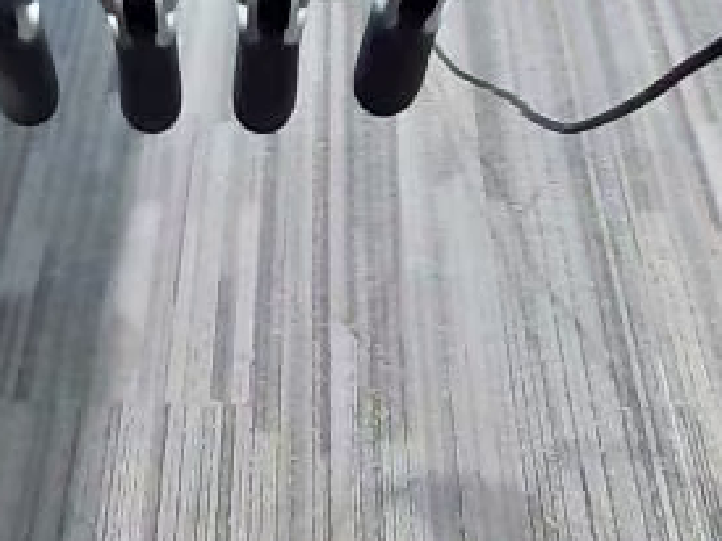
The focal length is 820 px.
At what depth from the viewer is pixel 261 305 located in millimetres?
704

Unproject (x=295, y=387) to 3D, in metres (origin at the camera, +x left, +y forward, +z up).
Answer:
(0.054, 0.660, -0.095)

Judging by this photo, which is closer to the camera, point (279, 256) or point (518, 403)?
point (518, 403)

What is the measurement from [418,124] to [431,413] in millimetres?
305

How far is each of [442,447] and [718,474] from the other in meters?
0.188

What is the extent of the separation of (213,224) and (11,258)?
0.195 metres

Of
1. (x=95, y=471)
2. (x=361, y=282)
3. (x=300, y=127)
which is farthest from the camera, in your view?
(x=300, y=127)

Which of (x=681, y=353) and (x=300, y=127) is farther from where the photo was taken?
(x=300, y=127)

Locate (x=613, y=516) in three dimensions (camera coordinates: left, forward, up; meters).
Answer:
(-0.173, 0.600, -0.172)

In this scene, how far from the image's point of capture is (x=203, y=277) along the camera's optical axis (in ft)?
2.368

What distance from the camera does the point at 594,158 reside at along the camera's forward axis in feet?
2.566

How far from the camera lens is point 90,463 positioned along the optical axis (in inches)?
24.61

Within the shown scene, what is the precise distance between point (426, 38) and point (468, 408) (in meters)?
0.518

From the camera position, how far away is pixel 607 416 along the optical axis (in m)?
0.640

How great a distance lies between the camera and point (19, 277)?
2.393ft

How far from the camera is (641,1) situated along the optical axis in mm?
899

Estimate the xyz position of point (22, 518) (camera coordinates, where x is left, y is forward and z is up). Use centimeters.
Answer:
(26.0, 60.1, -19.1)

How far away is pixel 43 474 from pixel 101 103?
0.417 meters

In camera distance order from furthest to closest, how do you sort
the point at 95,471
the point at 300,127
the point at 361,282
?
the point at 300,127, the point at 361,282, the point at 95,471

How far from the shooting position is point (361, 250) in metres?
0.734

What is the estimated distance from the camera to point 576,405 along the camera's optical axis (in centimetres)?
64.7

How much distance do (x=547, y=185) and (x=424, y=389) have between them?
233 millimetres
